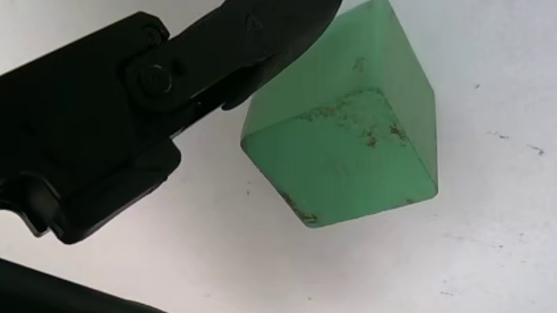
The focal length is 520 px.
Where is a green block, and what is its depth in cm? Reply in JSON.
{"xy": [339, 131], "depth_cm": 14.8}
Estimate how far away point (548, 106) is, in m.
0.179
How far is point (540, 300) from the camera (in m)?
0.265
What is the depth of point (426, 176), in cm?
15.3
